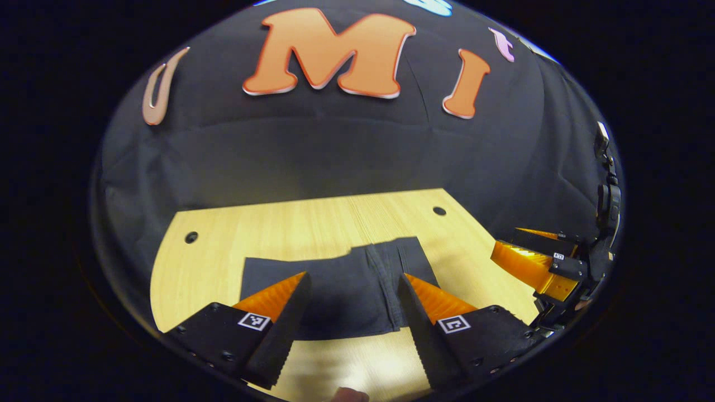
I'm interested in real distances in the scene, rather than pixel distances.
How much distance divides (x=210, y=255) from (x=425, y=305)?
1.589 ft

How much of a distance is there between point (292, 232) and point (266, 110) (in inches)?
14.19

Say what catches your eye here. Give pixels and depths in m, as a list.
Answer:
- jeans (357,285): 0.334 m
- tabletop (335,223): 0.502 m

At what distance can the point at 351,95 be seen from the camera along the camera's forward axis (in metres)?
0.348

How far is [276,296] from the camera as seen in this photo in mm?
104

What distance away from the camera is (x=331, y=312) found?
0.279 m

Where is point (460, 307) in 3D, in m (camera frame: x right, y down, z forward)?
(0.067, 0.077, 0.085)

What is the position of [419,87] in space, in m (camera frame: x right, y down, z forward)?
(0.164, -0.350, 0.354)

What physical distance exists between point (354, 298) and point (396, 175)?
0.455m

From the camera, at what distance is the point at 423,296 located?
10.8 cm

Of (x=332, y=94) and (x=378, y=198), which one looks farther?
(x=378, y=198)

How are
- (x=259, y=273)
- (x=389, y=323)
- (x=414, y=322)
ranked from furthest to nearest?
(x=259, y=273) → (x=389, y=323) → (x=414, y=322)

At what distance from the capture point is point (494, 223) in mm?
714

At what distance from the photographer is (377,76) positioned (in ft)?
1.043

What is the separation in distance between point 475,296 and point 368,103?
1.979ft

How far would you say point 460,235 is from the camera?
0.508 metres

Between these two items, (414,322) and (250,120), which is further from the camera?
(250,120)

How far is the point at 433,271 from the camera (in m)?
0.363
